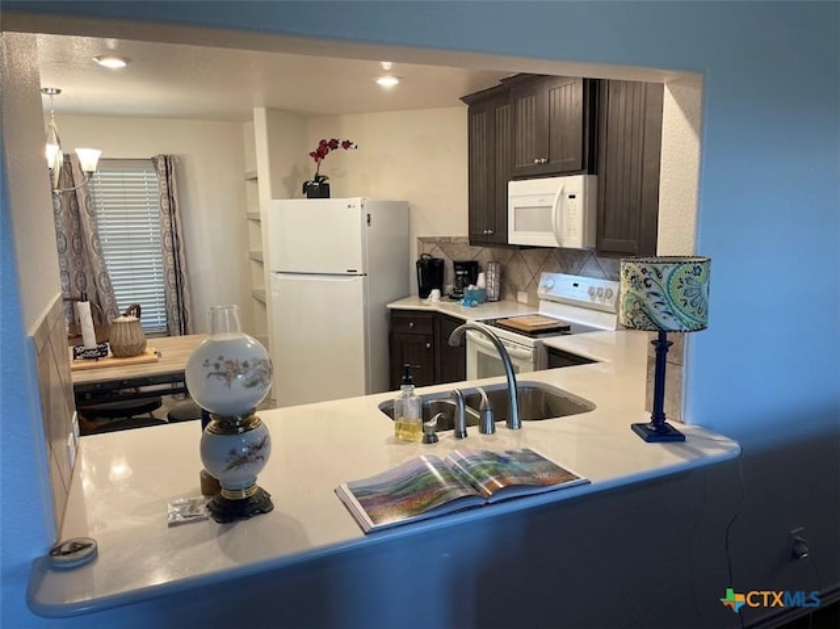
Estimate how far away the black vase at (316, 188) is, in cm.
447.7
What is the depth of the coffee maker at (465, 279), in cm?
448.0
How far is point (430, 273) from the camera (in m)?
4.57
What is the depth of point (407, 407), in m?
1.77
